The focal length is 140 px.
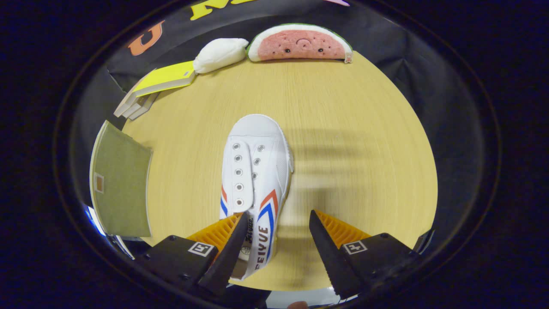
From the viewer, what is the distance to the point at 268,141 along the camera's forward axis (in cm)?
16.4

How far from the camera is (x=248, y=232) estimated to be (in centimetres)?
12.8

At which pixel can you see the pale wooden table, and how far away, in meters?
(342, 128), 0.195 meters

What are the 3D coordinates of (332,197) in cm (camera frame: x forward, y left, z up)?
(16.4, -6.9, -5.9)

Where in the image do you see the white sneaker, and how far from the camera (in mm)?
(253, 180), 149 mm

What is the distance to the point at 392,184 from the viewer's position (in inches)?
6.01

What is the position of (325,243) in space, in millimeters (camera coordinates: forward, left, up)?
(84, -37, -77)

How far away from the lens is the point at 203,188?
189mm

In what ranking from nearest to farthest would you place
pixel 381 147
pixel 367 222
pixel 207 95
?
pixel 367 222
pixel 381 147
pixel 207 95

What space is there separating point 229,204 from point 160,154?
0.851ft

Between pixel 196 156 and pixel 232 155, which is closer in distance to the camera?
pixel 232 155

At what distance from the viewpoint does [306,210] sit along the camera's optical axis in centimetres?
16.3

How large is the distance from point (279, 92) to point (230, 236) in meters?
0.266

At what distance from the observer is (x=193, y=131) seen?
0.791 feet

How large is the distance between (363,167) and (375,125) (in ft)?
0.305

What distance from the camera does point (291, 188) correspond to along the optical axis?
177 mm

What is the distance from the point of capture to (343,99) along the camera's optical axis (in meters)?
0.215

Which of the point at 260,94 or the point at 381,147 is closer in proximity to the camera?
the point at 381,147

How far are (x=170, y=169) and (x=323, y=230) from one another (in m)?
0.289
